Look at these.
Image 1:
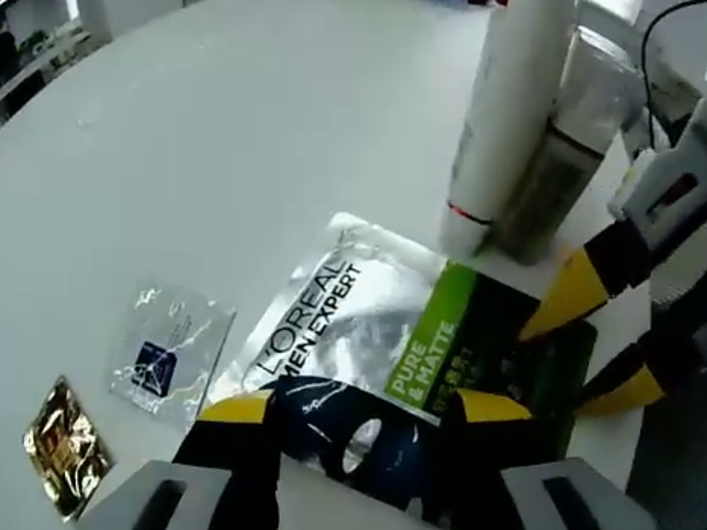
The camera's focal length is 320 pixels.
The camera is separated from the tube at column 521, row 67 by 3.0 in.
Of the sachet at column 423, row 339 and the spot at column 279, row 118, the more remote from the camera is the spot at column 279, row 118.
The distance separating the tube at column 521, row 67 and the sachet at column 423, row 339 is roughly 4.5 in.
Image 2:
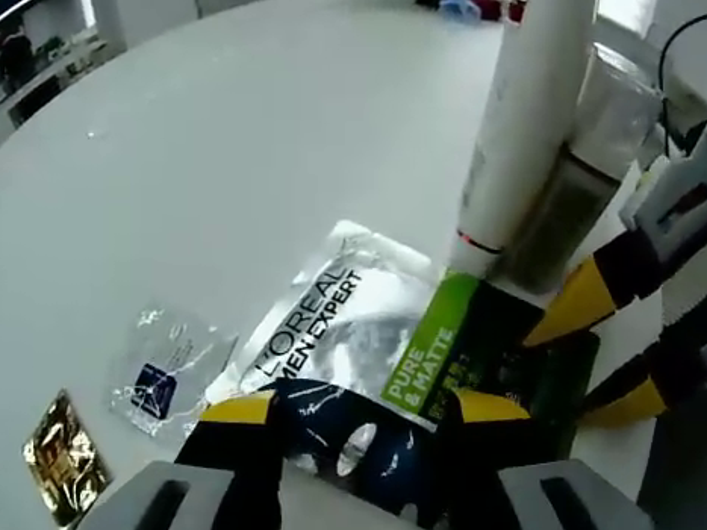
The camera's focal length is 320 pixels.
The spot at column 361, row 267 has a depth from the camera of 6.4 in.
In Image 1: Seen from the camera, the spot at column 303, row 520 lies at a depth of 3.8 in.
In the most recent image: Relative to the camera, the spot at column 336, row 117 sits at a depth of 10.0 in.
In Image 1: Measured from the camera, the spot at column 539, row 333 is 4.6 in away.
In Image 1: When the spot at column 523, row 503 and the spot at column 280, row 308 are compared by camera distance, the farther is the spot at column 280, row 308.
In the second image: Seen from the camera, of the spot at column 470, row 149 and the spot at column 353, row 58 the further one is the spot at column 353, row 58.
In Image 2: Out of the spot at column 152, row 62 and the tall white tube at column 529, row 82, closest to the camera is the tall white tube at column 529, row 82.
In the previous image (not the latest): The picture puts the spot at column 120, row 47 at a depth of 18.1 in.
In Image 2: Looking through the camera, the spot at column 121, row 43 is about 56.7 in away.
